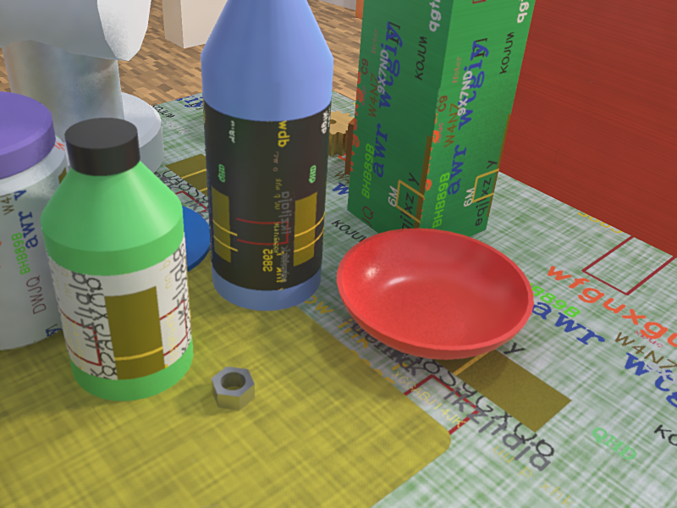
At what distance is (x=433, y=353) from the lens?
36.8 cm

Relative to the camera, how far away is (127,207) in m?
0.309

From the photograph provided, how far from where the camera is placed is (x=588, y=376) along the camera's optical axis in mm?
394

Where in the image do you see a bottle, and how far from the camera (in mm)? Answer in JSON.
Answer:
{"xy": [118, 266], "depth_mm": 311}

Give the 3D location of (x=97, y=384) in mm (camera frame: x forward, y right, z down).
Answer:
(354, -119, 65)

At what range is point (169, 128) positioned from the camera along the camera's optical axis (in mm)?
610

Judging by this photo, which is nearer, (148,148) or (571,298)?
(571,298)

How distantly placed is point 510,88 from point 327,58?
0.459ft

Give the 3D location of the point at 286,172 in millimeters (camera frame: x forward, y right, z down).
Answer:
(371, -27, -42)

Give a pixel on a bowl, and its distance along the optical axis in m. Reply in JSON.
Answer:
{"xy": [434, 293], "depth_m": 0.440}

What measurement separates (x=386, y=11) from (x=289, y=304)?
7.13 inches

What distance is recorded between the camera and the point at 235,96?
347mm

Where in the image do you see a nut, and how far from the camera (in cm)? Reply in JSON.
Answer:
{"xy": [231, 380], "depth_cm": 36.8}

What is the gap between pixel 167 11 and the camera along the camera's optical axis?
8.484 feet

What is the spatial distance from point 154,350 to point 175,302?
26 mm

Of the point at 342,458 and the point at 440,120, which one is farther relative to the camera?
the point at 440,120

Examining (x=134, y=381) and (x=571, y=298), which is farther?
(x=571, y=298)

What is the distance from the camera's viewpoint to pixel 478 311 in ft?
1.402

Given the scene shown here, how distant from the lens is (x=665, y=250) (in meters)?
0.683

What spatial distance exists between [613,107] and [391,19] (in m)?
0.338
